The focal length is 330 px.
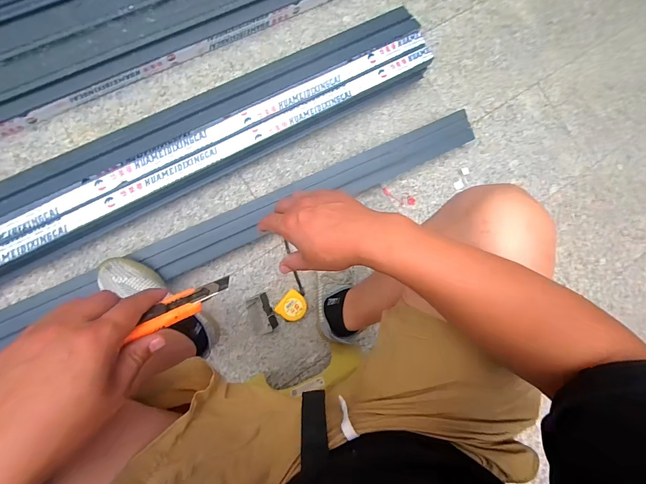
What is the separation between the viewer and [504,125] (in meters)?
0.96

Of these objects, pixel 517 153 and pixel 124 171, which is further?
pixel 517 153

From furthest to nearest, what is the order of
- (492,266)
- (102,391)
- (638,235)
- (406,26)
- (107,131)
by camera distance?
(638,235) > (406,26) > (107,131) > (492,266) > (102,391)

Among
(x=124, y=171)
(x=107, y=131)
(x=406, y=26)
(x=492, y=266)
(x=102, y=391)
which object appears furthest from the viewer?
(x=406, y=26)

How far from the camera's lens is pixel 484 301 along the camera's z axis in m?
0.30

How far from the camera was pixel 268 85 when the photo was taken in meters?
0.84

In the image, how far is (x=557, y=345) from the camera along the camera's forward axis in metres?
0.28

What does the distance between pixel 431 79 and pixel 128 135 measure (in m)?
0.82

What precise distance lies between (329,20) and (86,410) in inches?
40.34

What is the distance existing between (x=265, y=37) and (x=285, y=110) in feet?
0.89

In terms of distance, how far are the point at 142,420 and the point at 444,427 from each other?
1.169 ft

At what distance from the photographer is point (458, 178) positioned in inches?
36.09

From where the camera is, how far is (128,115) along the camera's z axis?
2.684ft

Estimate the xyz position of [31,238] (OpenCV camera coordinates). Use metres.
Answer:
(-0.590, -0.007, 0.667)

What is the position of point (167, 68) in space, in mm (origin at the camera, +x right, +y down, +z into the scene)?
(-394, -440, 836)

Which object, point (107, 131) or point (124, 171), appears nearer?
point (124, 171)

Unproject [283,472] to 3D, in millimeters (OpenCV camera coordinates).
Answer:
(-48, 280, 400)

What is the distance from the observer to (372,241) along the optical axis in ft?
1.09

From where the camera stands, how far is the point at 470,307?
0.31 metres

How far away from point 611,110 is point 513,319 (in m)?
1.12

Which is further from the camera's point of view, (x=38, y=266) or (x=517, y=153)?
(x=517, y=153)

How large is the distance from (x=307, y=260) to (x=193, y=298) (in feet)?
0.43

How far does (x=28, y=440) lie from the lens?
214 mm
